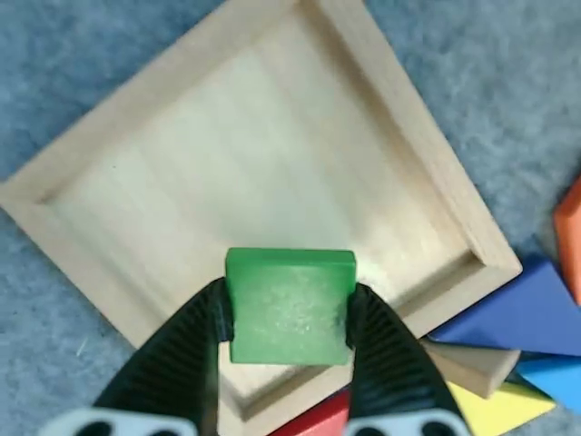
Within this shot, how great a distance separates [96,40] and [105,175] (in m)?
0.04

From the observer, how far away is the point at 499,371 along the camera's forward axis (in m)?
0.14

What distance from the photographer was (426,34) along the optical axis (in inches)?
4.90

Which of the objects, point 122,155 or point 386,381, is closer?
point 386,381

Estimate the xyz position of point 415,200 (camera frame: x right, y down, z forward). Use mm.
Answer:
(38, -6, 136)

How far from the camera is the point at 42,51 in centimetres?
12.0

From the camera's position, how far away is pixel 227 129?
12.7 centimetres

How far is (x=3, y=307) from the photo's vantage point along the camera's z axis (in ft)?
0.46

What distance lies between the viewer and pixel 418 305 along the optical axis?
0.462 ft

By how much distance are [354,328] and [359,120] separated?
63 millimetres

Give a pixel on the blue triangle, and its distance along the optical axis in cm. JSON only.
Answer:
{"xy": [518, 309], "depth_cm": 13.9}

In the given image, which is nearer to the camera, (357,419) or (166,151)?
(357,419)

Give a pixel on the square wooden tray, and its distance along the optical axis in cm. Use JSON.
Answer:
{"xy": [271, 154], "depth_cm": 13.0}

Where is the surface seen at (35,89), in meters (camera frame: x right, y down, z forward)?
(-0.079, -0.039, 0.123)

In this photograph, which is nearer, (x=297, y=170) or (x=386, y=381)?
(x=386, y=381)

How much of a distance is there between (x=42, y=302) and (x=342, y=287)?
104mm

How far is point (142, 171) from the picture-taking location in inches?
5.05

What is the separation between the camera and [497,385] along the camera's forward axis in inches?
5.45

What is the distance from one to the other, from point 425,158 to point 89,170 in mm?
103
